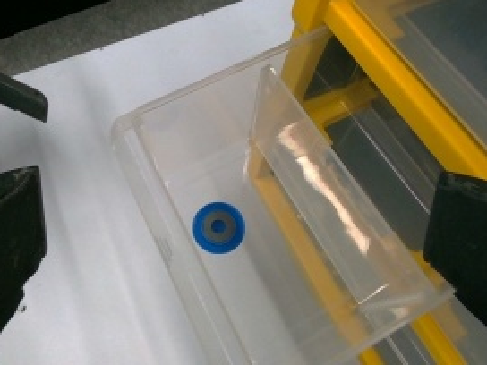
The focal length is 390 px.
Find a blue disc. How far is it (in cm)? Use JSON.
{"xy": [217, 222], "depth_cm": 21.1}
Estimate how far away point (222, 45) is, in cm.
44.0
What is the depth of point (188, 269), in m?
0.134
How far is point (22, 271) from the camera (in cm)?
7.9
